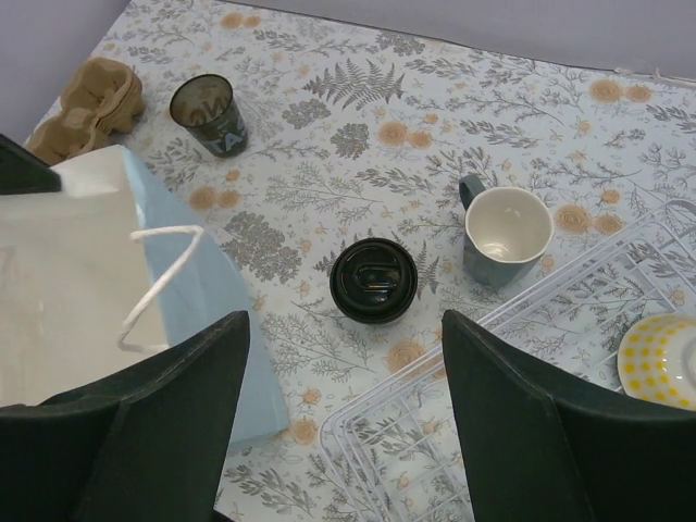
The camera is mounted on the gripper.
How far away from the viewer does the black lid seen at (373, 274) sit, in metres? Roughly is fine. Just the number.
0.42
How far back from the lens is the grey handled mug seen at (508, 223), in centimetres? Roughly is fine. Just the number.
43
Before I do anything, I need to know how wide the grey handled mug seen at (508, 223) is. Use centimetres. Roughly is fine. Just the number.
8
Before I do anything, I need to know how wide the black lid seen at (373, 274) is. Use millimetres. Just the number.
87
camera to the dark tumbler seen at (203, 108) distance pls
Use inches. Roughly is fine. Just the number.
24
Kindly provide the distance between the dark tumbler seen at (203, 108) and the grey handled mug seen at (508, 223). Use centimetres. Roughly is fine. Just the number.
45
